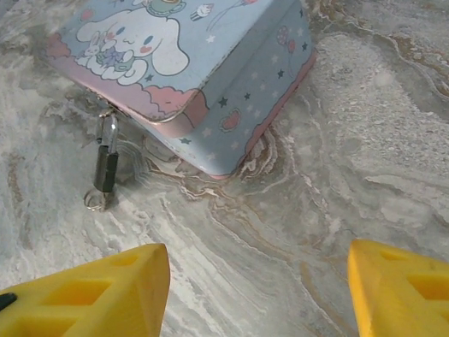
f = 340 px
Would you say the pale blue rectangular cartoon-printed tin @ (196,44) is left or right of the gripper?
left
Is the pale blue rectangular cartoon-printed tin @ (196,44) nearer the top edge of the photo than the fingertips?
yes
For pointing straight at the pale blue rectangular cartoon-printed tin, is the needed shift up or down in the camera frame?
up
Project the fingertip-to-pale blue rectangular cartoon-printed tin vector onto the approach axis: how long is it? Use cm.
about 12.8 centimeters
